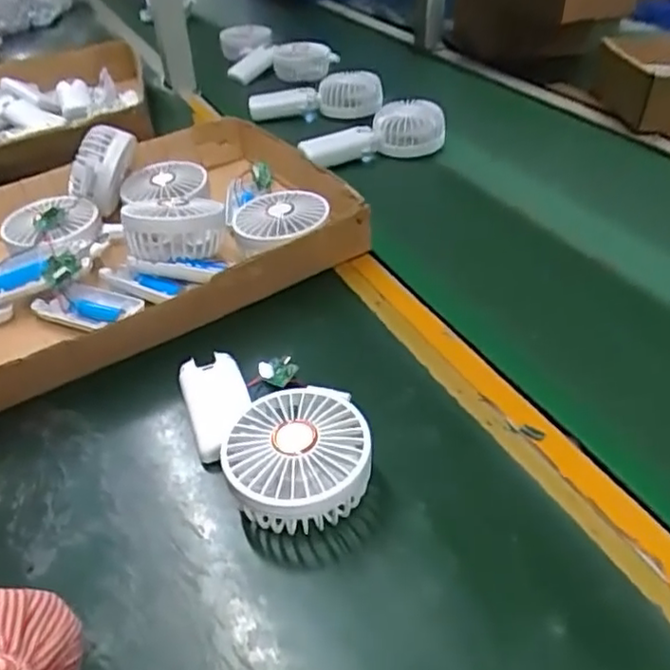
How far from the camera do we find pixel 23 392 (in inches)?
18.00

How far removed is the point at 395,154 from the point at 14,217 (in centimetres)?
43.9

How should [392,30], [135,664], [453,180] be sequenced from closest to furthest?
[135,664] → [453,180] → [392,30]

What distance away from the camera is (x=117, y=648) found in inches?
12.90

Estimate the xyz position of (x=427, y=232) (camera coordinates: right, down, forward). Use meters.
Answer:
(0.112, -0.125, 0.772)

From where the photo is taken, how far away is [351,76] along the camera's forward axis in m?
0.910

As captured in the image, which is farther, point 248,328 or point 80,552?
point 248,328

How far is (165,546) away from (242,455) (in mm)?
71

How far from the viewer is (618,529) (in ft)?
1.189

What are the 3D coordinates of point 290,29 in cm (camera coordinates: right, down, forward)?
(-8.0, -55.5, 115.9)

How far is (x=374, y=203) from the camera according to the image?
798mm

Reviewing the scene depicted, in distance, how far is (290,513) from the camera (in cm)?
34.8

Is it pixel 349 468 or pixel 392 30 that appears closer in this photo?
pixel 349 468

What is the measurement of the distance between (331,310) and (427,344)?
9.1cm

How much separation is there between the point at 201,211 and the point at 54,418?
0.704 ft

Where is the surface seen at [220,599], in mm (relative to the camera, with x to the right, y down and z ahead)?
(-62, 144, 344)

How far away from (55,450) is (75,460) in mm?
22

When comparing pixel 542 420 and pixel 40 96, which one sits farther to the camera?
pixel 40 96

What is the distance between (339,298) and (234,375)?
0.132 metres

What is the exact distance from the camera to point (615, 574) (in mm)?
338

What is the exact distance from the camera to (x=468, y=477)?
39.0 cm

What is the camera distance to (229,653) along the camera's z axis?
0.321 metres

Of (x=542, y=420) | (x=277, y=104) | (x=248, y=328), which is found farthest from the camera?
(x=277, y=104)
